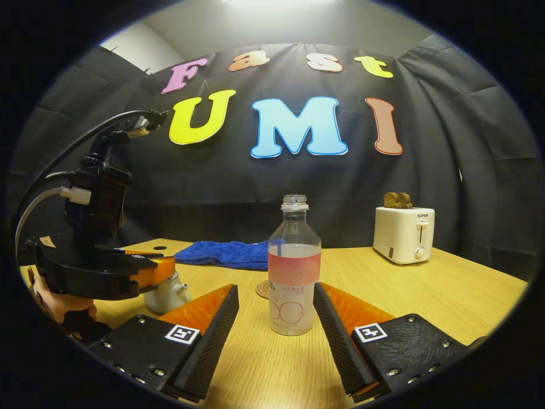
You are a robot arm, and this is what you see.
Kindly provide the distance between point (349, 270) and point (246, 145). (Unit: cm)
59.2

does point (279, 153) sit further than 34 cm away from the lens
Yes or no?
Yes

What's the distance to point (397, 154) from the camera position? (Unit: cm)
55.6

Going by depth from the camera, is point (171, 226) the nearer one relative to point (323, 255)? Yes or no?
No

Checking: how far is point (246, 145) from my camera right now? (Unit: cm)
65.0

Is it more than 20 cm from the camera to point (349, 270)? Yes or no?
Yes

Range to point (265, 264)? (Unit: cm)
42.6

